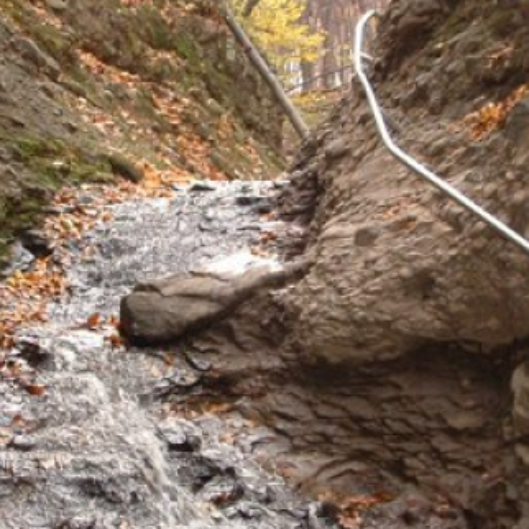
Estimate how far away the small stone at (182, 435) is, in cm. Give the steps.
Endpoints: (160, 437), (200, 437)
Actual size ≈ 24.2 cm
Size in pixels = 200 − 160 = 40 px
Focal length ≈ 900 px
Depth = focal length × actual size ÷ size in pixels = 900 × 24.2 ÷ 40 = 544.5 cm
